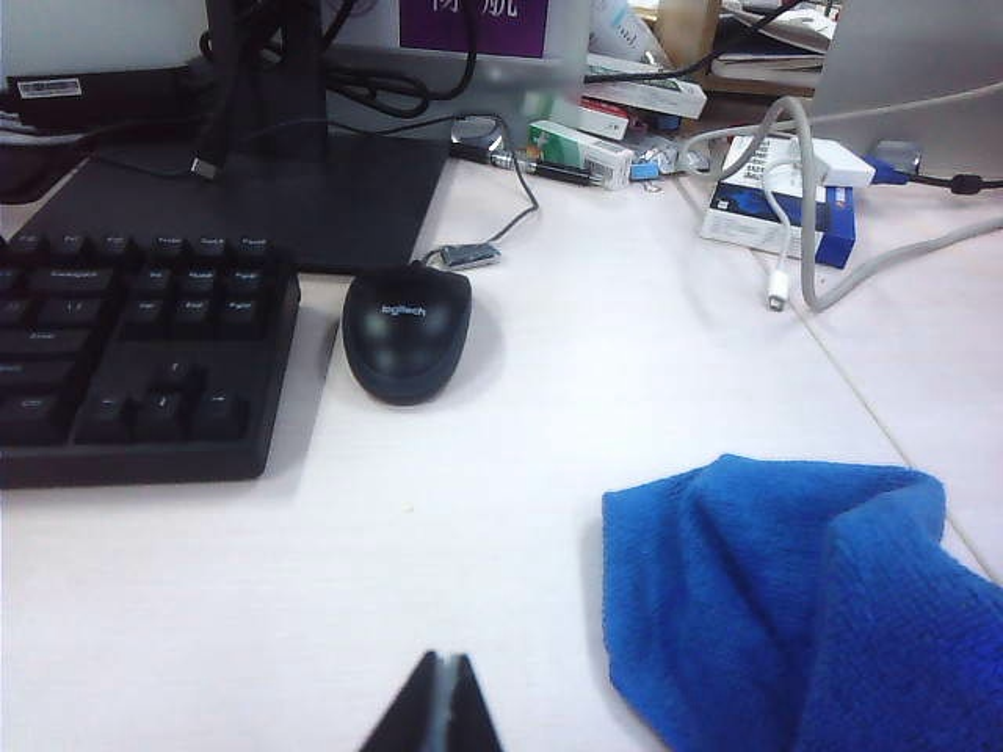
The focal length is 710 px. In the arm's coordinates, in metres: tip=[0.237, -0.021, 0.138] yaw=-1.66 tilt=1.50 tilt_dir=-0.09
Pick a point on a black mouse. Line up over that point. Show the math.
Black mouse: pixel (408, 329)
Going straight down, the gripper lands: below the image
Error right in the image ≈ -0.039 m
Error up in the image ≈ 0.222 m
Image right, in the arm's axes = (cos(yaw), sin(yaw)) = (cos(-1.66), sin(-1.66)) = (-0.089, -0.996)
Image up, in the arm's axes = (-sin(yaw), cos(yaw)) = (0.996, -0.089)
Move = error right × image right + error up × image up = -0.039 × (-0.089, -0.996) + 0.222 × (0.996, -0.089) = (0.225, 0.019) m
New position = tip + move = (0.237, -0.021) + (0.225, 0.019) = (0.462, -0.002) m
Length of the move = √(0.225² + 0.019²) = 0.226 m
Lined up before the move (within 0.02 m)? 0.226 ≥ 0.02, so no
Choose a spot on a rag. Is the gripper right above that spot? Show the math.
Rag: pixel (801, 603)
Going straight down, the gripper lands: below the image
Error right in the image ≈ 0.101 m
Error up in the image ≈ 0.089 m
Image right, in the arm's axes = (cos(yaw), sin(yaw)) = (cos(-1.66), sin(-1.66)) = (-0.089, -0.996)
Image up, in the arm's axes = (-sin(yaw), cos(yaw)) = (0.996, -0.089)
Move = error right × image right + error up × image up = 0.101 × (-0.089, -0.996) + 0.089 × (0.996, -0.089) = (0.080, -0.109) m
New position = tip + move = (0.237, -0.021) + (0.080, -0.109) = (0.317, -0.130) m
Length of the move = √(0.080² + (-0.109)²) = 0.135 m
Lined up (within 0.02 m)? 0.135 ≥ 0.02, so no
